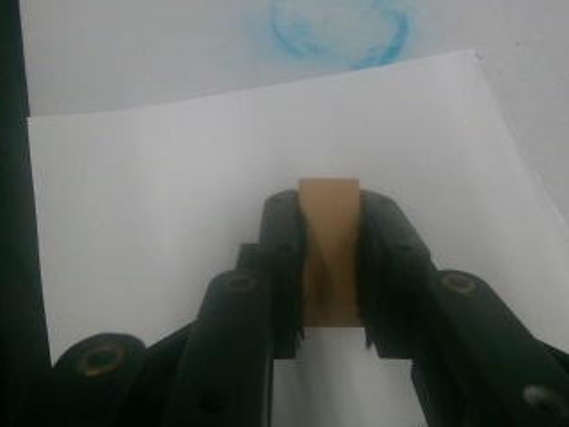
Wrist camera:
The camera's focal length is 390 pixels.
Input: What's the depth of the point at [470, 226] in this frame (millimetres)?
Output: Roughly 118 mm.
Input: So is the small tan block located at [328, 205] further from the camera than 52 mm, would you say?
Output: yep
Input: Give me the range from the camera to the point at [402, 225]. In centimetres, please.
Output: 8.5 cm, roughly.
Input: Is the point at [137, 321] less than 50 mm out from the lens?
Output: nope
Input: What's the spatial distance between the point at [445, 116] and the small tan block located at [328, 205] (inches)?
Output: ~2.4 in
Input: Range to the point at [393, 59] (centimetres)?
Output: 13.2 cm.
